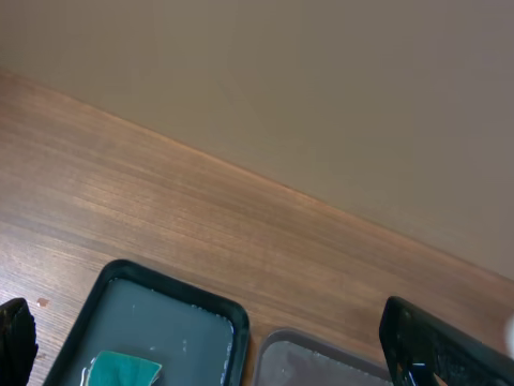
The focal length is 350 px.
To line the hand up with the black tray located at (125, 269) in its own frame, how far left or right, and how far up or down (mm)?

left by 103 mm, down by 205 mm

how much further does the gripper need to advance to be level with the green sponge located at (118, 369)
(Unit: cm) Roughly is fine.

17 cm

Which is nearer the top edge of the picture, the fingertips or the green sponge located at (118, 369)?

the fingertips

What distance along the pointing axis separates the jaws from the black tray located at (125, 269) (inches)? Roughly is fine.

11 in

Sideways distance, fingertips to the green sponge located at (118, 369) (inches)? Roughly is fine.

left by 4 in

